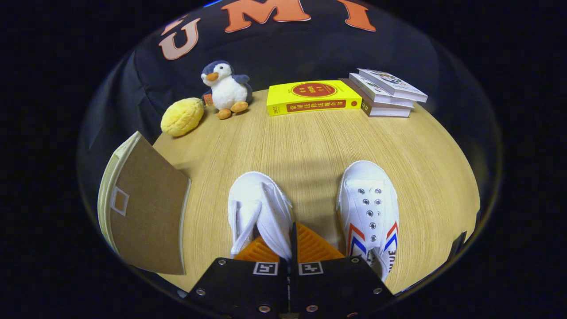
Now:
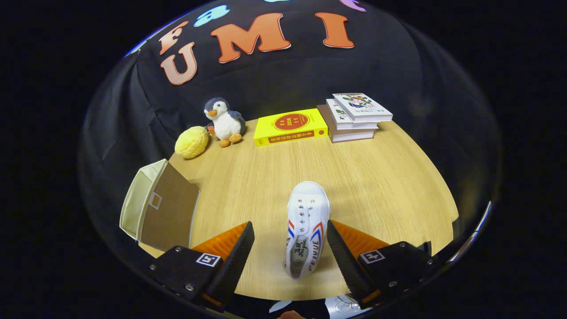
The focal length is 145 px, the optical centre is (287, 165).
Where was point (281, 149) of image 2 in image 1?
[304, 119]
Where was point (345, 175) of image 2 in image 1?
[397, 156]
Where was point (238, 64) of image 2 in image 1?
[247, 33]
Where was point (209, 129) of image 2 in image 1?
[206, 98]
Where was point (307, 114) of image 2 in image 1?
[331, 84]
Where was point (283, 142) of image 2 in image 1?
[306, 111]
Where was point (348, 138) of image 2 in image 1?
[386, 113]
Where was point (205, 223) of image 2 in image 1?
[198, 229]
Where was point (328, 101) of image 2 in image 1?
[352, 74]
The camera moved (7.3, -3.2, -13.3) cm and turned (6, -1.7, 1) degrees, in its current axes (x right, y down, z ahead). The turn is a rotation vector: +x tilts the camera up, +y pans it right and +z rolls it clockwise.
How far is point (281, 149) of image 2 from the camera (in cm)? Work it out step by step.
In image 1: (304, 119)
Lens distortion: too large to triangulate
Depth ≈ 48.5 cm
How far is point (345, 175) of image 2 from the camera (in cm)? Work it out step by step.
In image 1: (397, 156)
Lens distortion: too large to triangulate
Depth ≈ 35.7 cm
